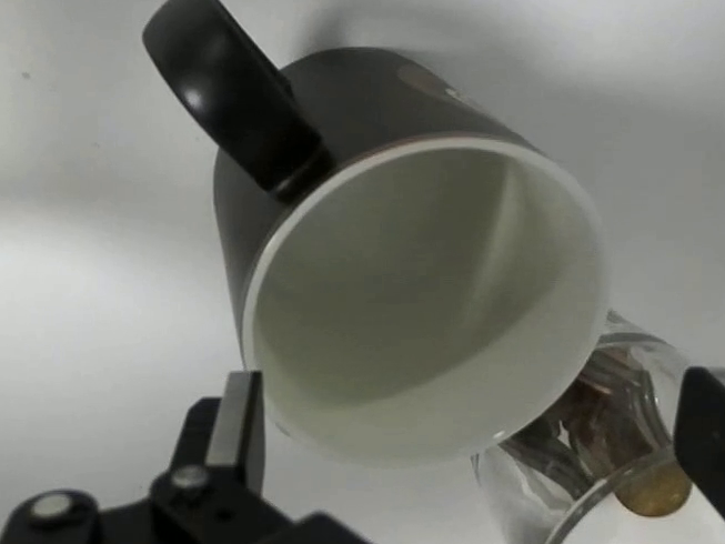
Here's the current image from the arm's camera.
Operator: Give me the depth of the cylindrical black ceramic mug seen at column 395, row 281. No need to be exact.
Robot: Approximately 10 in.
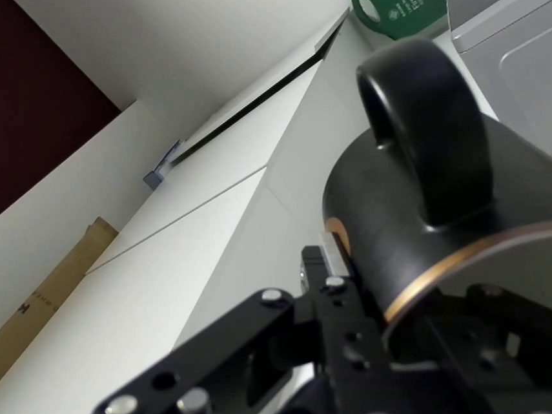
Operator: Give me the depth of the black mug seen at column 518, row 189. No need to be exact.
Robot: Approximately 5 in.
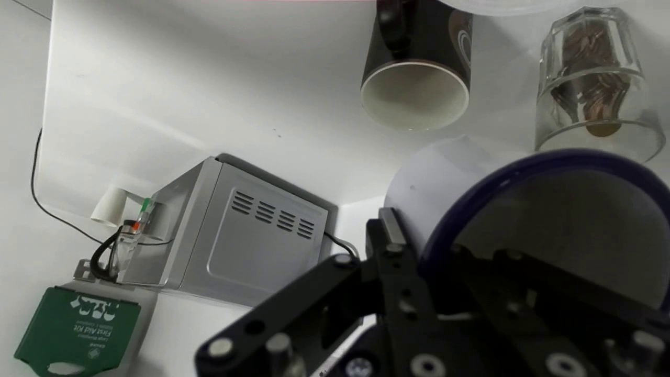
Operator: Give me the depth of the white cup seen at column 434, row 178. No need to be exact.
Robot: Approximately 6 in.
